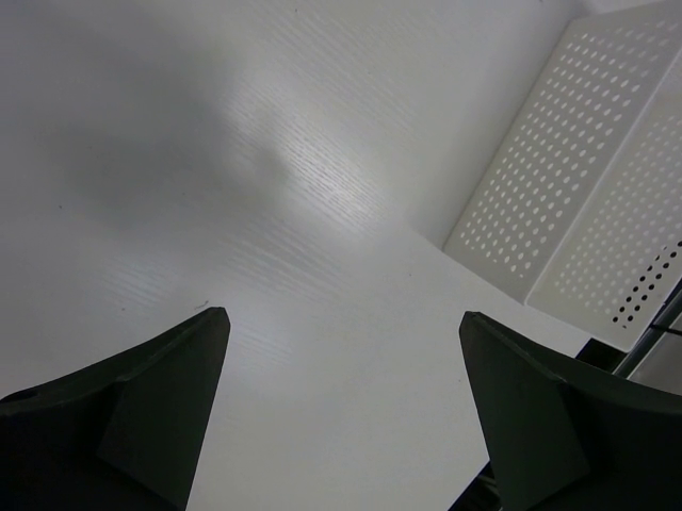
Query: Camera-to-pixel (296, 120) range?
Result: approx. 27.3 centimeters
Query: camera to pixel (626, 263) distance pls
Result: approx. 32.9 centimeters
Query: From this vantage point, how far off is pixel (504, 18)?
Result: approx. 29.3 centimeters
